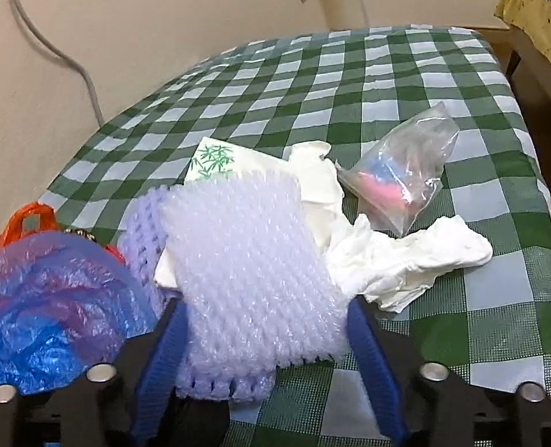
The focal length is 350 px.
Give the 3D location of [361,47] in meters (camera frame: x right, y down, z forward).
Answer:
(0.114, -0.231, 0.412)

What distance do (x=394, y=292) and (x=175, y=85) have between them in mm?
470

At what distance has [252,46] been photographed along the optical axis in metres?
0.53

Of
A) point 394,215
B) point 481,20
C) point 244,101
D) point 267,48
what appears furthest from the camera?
point 481,20

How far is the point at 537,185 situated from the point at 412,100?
0.462ft

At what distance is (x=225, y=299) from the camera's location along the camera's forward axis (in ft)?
0.42

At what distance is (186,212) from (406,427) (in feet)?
0.40

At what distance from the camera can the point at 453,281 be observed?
0.15 meters

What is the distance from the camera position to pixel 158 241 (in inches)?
6.00

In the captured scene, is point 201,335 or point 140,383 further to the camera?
point 201,335

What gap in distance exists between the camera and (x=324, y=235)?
0.590 feet

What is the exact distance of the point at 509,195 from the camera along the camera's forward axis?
0.17 meters

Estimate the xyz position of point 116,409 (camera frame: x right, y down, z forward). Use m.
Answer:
(-0.035, 0.042, 0.065)

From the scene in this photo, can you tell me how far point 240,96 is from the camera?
398 mm

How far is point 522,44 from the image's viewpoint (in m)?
0.70

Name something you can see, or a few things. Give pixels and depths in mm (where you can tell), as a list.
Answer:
- clear zip bag (399, 182)
- leaf-printed tissue pack (216, 162): 200 mm

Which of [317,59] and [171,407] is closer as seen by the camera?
[171,407]

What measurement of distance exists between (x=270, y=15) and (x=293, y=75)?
606 mm
